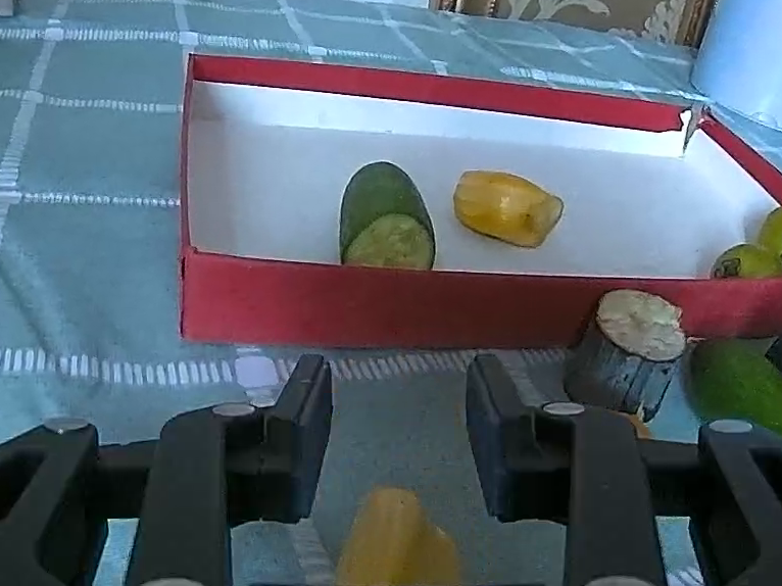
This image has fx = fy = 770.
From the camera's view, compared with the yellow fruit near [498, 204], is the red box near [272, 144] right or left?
left
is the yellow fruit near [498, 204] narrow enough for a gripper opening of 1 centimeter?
No
